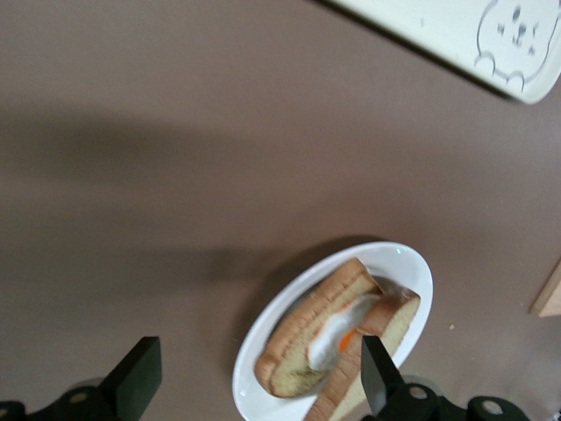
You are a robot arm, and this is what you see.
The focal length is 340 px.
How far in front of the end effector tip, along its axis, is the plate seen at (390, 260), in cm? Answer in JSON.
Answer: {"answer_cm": 14.7}
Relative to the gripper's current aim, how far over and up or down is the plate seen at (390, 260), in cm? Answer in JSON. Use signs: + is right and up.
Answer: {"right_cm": 10.8, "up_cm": 0.7}
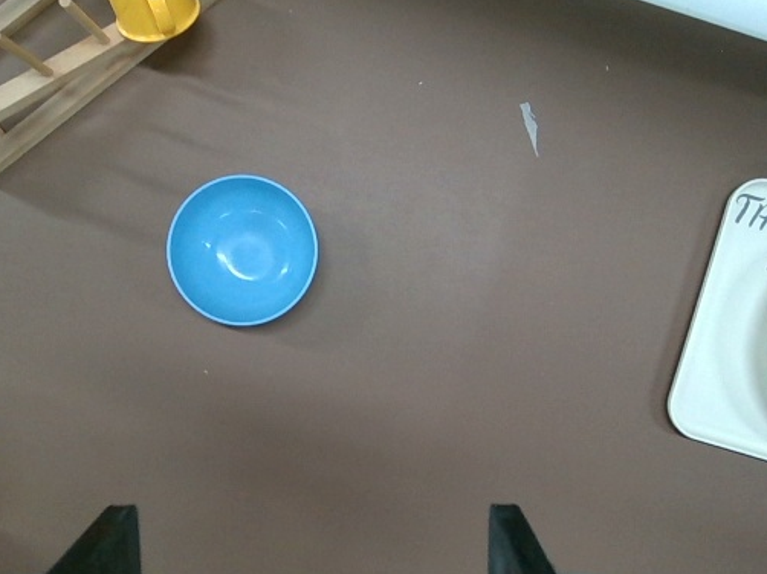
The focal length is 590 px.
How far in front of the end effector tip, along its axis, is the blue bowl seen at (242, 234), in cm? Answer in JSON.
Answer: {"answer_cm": 40.9}
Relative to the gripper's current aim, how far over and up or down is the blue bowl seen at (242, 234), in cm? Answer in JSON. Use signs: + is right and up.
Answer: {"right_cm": -9.6, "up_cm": 8.4}
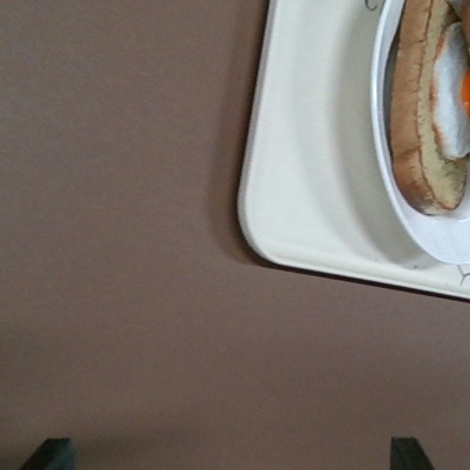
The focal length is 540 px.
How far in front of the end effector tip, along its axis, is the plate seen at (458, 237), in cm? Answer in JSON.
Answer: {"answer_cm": 24.7}
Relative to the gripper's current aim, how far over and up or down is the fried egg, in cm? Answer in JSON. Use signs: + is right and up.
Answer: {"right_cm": 13.7, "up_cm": 15.2}
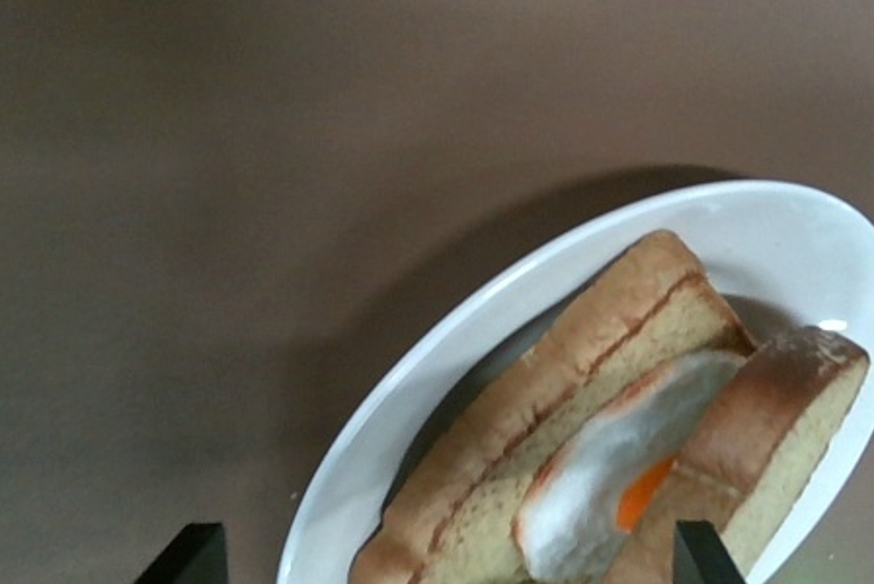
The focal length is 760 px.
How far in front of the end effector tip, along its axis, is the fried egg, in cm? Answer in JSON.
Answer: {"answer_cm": 4.3}
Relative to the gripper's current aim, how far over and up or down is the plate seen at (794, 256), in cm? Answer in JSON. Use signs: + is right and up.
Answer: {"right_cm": 9.7, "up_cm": 5.5}
